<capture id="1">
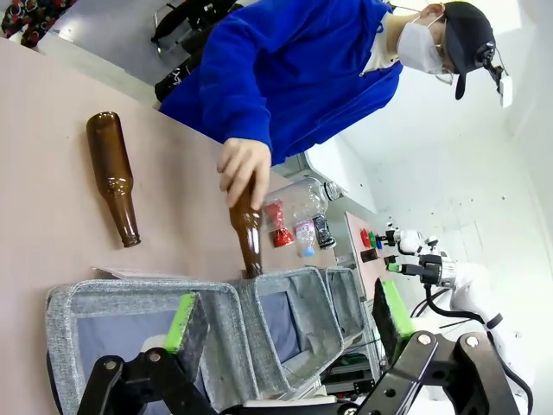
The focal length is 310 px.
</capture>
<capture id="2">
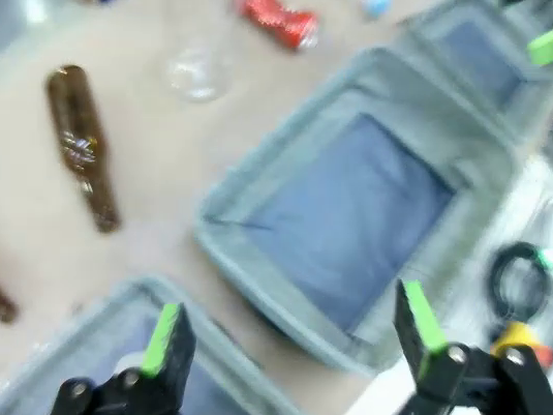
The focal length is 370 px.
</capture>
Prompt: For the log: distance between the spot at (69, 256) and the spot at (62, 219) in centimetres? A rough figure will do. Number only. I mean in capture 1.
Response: 5

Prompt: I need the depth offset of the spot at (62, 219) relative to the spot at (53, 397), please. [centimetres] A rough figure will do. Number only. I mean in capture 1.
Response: 10

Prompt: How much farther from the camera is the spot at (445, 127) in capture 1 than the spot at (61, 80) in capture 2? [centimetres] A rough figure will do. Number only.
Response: 243

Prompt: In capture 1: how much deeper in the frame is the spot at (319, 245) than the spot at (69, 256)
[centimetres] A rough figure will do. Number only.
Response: 76

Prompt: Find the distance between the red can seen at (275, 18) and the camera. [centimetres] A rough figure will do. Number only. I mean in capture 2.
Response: 43

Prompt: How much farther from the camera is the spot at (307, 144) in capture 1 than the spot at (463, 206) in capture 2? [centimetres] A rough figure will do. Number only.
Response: 43

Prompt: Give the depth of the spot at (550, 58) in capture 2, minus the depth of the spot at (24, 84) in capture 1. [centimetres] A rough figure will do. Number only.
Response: -9

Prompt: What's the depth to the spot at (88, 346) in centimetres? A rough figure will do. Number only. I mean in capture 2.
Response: 32

